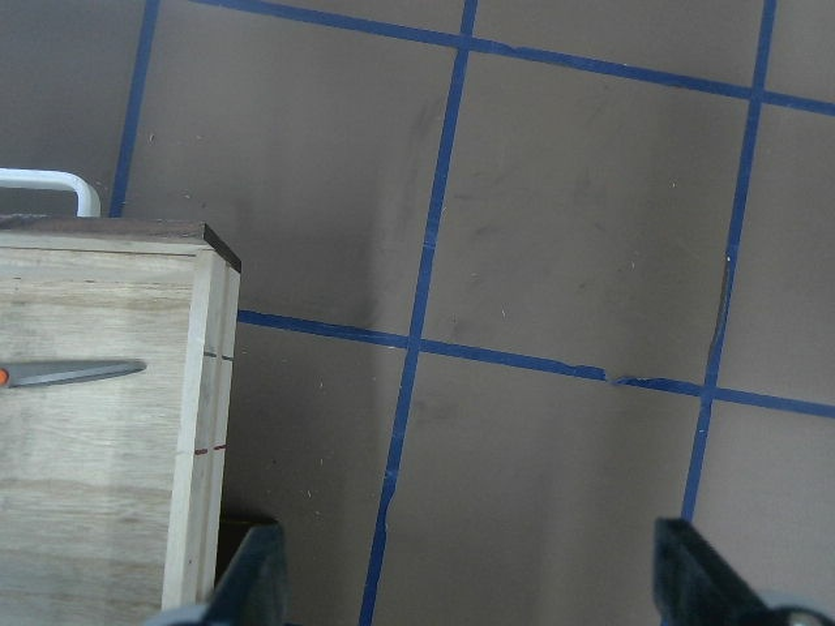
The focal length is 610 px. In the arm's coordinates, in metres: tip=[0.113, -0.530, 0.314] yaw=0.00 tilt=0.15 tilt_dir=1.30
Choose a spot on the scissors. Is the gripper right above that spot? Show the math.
Scissors: at (39, 372)
Spot straight below the gripper: (423, 406)
Gap right in the image ≈ -0.231 m
Gap up in the image ≈ 0.039 m
Image right, in the arm's axes = (cos(yaw), sin(yaw)) = (cos(0.00), sin(0.00)) = (1.000, 0.000)
Image up, in the arm's axes = (-sin(yaw), cos(yaw)) = (0.000, 1.000)
Move = gap right × image right + gap up × image up = -0.231 × (1.000, 0.000) + 0.039 × (0.000, 1.000) = (-0.231, 0.039) m
Goal = tip + move = (0.113, -0.530) + (-0.231, 0.039) = (-0.118, -0.491) m
Distance to move = √((-0.231)² + 0.039²) = 0.234 m
Lined up (within 0.02 m)? 0.234 ≥ 0.02, so no
